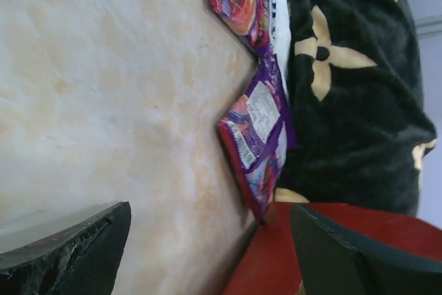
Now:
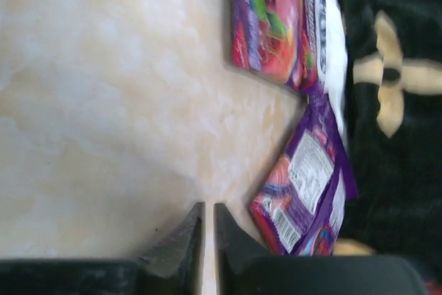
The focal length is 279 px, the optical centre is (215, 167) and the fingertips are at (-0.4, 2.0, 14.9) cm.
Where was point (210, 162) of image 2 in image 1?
[191, 75]
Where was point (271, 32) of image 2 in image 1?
out of view
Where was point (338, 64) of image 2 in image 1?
[283, 37]
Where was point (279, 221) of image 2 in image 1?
[239, 142]
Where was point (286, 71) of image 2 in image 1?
[247, 24]
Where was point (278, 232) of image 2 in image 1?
[238, 150]
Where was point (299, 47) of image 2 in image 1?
[257, 9]
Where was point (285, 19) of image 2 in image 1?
out of view
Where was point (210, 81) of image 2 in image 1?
[193, 14]
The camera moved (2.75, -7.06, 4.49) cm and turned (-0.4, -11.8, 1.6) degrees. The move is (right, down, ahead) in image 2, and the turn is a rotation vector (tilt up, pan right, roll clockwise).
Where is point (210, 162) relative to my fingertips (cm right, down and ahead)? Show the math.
In image 1: (191, 75)
Lens distortion: small
With the camera's turn undone = (191, 75) rotated by (0.4, 11.8, -1.6) degrees = (246, 72)
Shift in y = 72 - 162 = -90 px
Pixels from centre = 72 - 167 = -95 px
Depth = (focal length * move down - pixels from centre * move ahead) / shift = (279 * (-7.06) - (-95) * 4.49) / (-90) = (-1969.74 - (-426.55)) / (-90) = -1543.19 / (-90) = 17.1 cm
Right of the camera = (x - centre x) * depth / focal length = (210 - 215) * 17.1 / 279 = -0.3 cm
Down from the camera = (y - centre y) * depth / focal length = (162 - 167) * 17.1 / 279 = -0.3 cm
Offset = (right, down, depth) - fingertips = (-0.3, -0.3, 17.1) - (-0.4, 2.0, 14.9) = (0.1, -2.3, 2.2) cm
Between the fingers? no
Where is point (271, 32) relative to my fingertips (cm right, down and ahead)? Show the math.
In image 1: out of view, so can't triangulate
Depth by eye: about 20.4 cm
Right of the camera = (x - centre x) * depth / focal length = (271 - 215) * 20.4 / 279 = 4.1 cm
Down from the camera = (y - centre y) * depth / focal length = (32 - 167) * 20.4 / 279 = -9.9 cm
Offset = (right, down, depth) - fingertips = (4.1, -9.9, 20.4) - (-0.4, 2.0, 14.9) = (4.5, -11.9, 5.5) cm
Between the fingers? no
